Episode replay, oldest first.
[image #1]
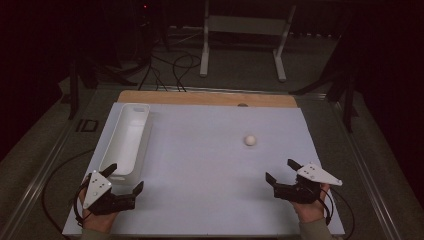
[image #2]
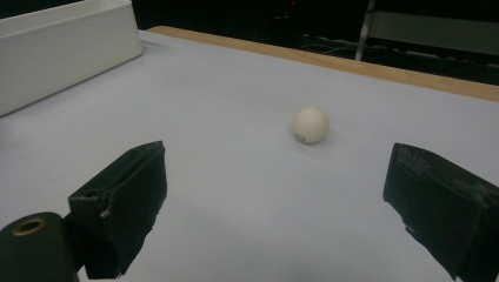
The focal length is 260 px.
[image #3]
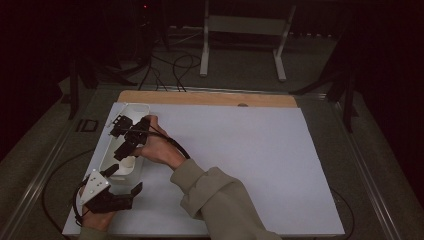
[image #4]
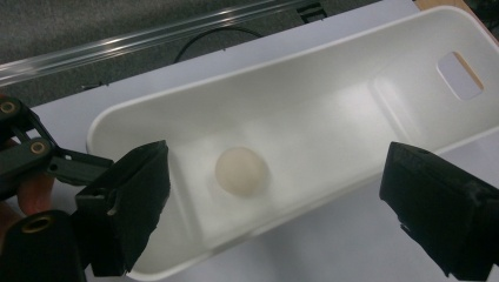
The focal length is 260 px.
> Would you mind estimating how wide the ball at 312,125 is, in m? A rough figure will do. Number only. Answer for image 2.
0.04
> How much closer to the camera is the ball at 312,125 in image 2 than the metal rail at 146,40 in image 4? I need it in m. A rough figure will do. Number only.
0.83
